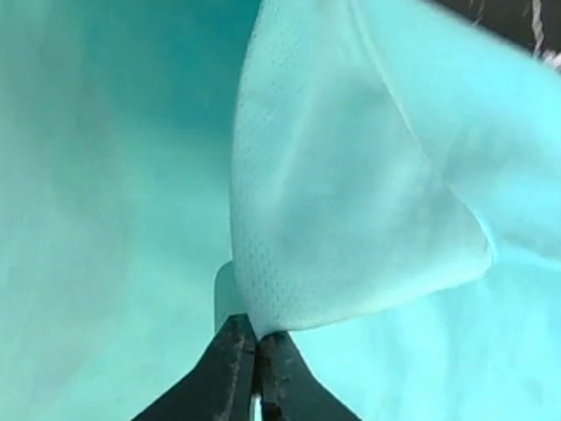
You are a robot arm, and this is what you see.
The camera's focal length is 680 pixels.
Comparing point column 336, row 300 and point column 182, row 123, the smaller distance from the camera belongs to point column 336, row 300.
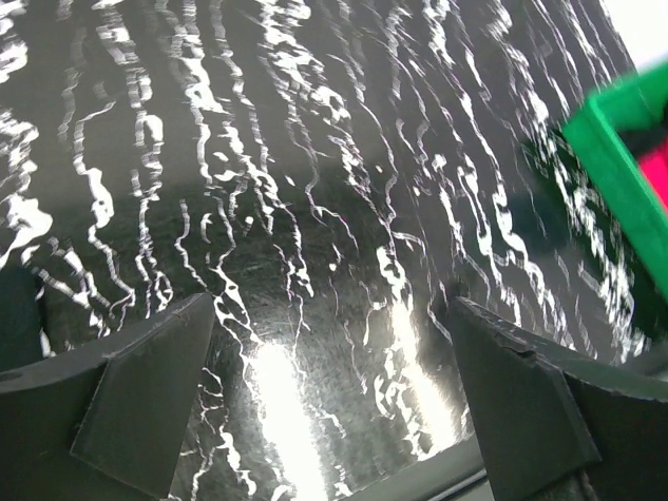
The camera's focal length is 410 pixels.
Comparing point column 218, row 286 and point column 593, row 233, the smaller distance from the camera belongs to point column 218, row 286.
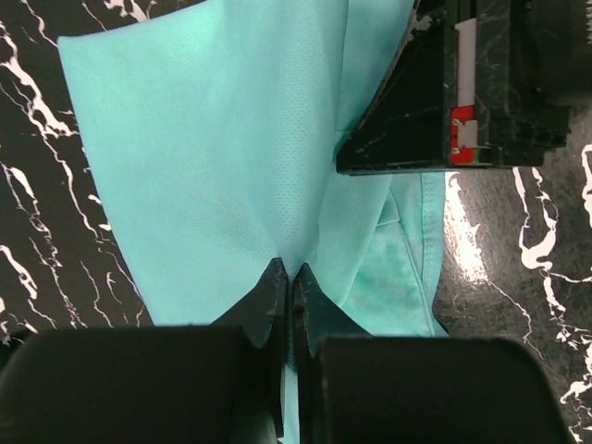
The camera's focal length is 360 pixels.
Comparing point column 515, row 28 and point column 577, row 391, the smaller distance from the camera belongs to point column 515, row 28.
